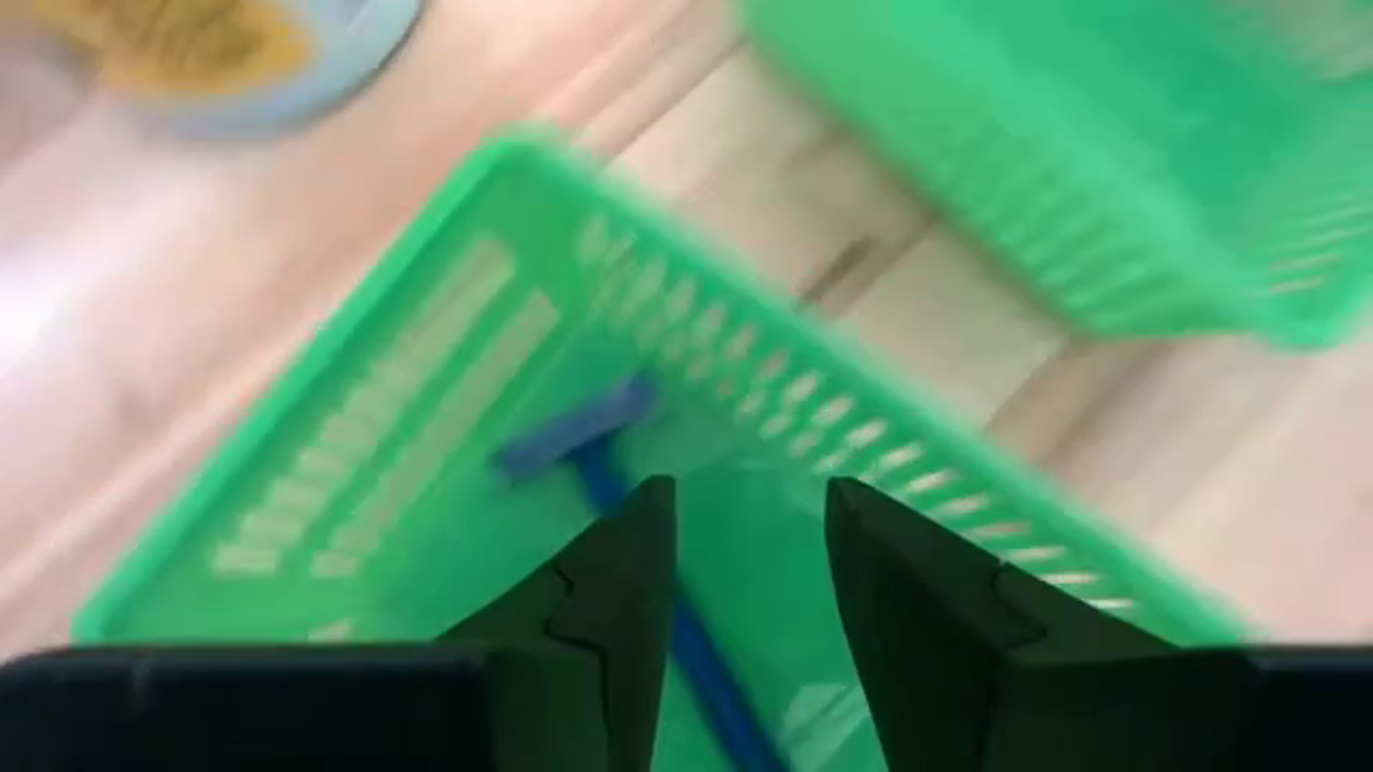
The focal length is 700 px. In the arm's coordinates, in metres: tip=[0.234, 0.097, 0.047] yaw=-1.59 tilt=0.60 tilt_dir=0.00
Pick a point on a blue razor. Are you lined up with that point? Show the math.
Blue razor: pixel (576, 442)
Spot straight below the gripper: (740, 531)
Offset right in the image ≈ -0.037 m
Offset up in the image ≈ 0.020 m
Image right, in the arm's axes = (cos(yaw), sin(yaw)) = (cos(-1.59), sin(-1.59)) = (-0.019, -1.000)
Image up, in the arm's axes = (-sin(yaw), cos(yaw)) = (1.000, -0.019)
Move = offset right * image right + offset up * image up = -0.037 * (-0.019, -1.000) + 0.020 * (1.000, -0.019) = (0.021, 0.037) m
Target = tip + move = (0.234, 0.097) + (0.021, 0.037) = (0.255, 0.134) m
Length of the move = sqrt(0.021^2 + 0.037^2) = 0.043 m
Lined up (within 0.02 m)? 0.043 >= 0.02, so no
